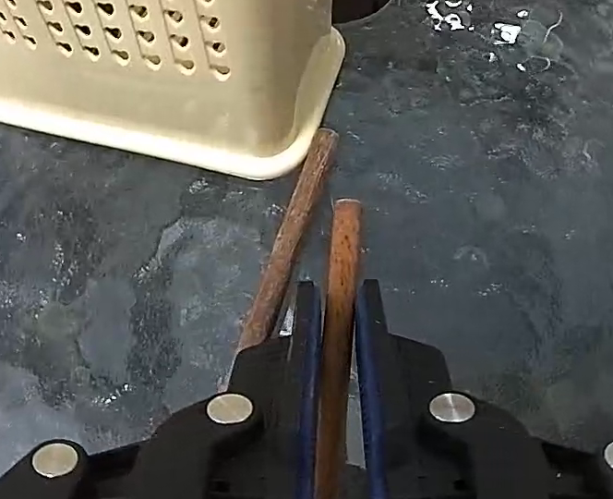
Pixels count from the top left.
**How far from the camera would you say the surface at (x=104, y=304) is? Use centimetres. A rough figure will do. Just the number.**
14

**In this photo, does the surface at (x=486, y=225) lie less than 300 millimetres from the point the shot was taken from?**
yes

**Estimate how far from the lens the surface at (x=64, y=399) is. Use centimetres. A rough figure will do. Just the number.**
13

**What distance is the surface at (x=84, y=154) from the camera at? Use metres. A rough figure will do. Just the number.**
0.16

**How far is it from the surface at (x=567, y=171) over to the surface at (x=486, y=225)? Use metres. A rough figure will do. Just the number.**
0.03

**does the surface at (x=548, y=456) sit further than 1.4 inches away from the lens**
yes

